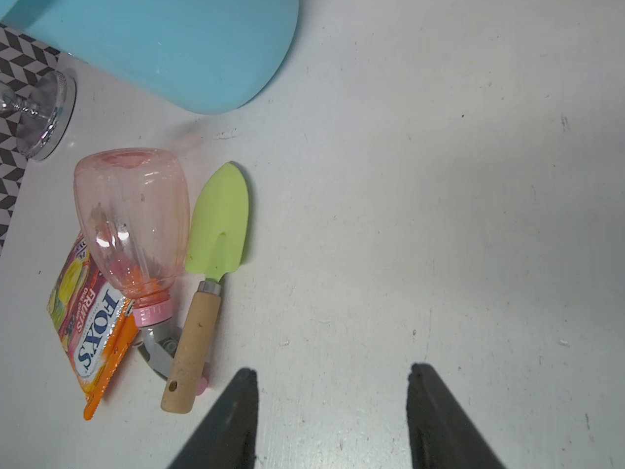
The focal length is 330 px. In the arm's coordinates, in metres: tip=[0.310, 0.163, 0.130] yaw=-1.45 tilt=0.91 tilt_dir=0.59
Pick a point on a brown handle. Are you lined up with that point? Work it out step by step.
Brown handle: pixel (204, 309)
Spot straight below the gripper: (410, 340)
Error right in the image ≈ -0.155 m
Error up in the image ≈ 0.013 m
Image right, in the arm's axes = (cos(yaw), sin(yaw)) = (cos(-1.45), sin(-1.45)) = (0.121, -0.993)
Image up, in the arm's axes = (-sin(yaw), cos(yaw)) = (0.993, 0.121)
Move = error right × image right + error up × image up = -0.155 × (0.121, -0.993) + 0.013 × (0.993, 0.121) = (-0.006, 0.155) m
New position = tip + move = (0.310, 0.163) + (-0.006, 0.155) = (0.304, 0.318) m
Distance to move = √((-0.006)² + 0.155²) = 0.155 m
Lined up (within 0.02 m)? 0.155 ≥ 0.02, so no
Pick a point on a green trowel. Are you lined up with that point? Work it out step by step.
Green trowel: pixel (220, 215)
Spot straight below the gripper: (410, 340)
Error right in the image ≈ -0.151 m
Error up in the image ≈ 0.085 m
Image right, in the arm's axes = (cos(yaw), sin(yaw)) = (cos(-1.45), sin(-1.45)) = (0.121, -0.993)
Image up, in the arm's axes = (-sin(yaw), cos(yaw)) = (0.993, 0.121)
Move = error right × image right + error up × image up = -0.151 × (0.121, -0.993) + 0.085 × (0.993, 0.121) = (0.066, 0.160) m
New position = tip + move = (0.310, 0.163) + (0.066, 0.160) = (0.376, 0.323) m
Distance to move = √(0.066² + 0.160²) = 0.173 m
Lined up (within 0.02 m)? 0.173 ≥ 0.02, so no
